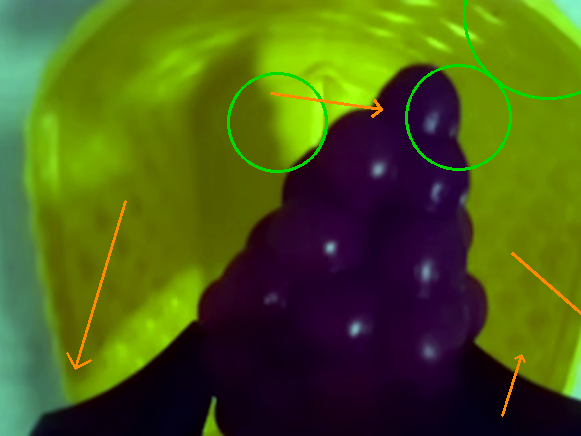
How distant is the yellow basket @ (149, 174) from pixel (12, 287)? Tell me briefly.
It's about 149 mm.
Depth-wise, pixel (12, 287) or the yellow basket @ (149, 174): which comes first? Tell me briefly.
The yellow basket @ (149, 174) is closer.
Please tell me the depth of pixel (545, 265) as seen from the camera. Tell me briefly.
It's roughly 159 mm from the lens.
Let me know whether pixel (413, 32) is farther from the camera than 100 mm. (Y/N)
Y.
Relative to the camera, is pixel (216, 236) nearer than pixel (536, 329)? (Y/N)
N.
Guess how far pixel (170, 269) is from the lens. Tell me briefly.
Looks like 205 mm.
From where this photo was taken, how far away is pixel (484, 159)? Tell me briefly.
Roughly 186 mm.
